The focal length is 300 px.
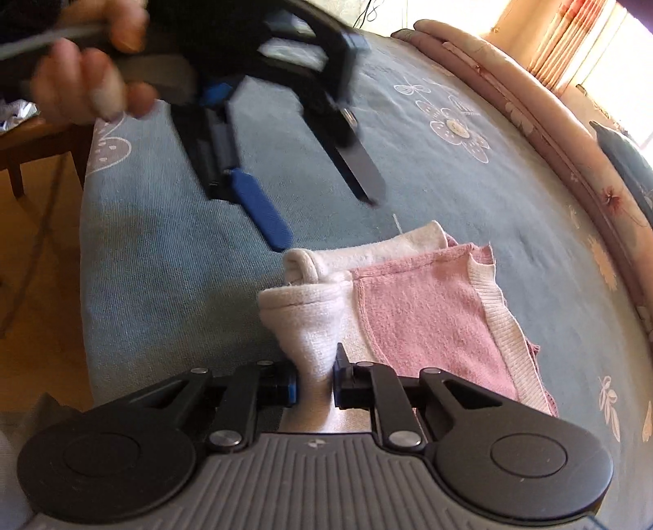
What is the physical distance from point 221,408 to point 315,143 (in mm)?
326

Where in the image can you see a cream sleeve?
[310,322]

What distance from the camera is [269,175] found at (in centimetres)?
28.4

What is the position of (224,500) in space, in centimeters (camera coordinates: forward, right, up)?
(4.1, -1.6, -3.8)

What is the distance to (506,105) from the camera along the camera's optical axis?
2.371 ft

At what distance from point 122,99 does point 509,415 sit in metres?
0.210

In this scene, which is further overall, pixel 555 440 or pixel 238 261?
pixel 238 261

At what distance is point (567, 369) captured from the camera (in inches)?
11.41

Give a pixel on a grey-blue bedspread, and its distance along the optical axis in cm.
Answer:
(172, 294), 19.3 cm

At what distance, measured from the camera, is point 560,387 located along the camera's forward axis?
0.271 meters

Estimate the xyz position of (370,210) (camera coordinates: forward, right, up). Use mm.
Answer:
(301, 53, 72)

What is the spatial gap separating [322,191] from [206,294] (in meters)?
0.159

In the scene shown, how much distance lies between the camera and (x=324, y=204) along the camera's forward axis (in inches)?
11.28

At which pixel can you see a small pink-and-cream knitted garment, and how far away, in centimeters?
(412, 310), 21.7 centimeters

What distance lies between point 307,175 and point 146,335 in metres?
0.216

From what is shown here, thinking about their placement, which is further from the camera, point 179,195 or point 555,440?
point 179,195

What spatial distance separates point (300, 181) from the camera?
292 millimetres

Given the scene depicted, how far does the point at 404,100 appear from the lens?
499 mm

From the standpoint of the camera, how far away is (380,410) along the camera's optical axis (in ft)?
0.233

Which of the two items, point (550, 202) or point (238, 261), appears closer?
point (238, 261)
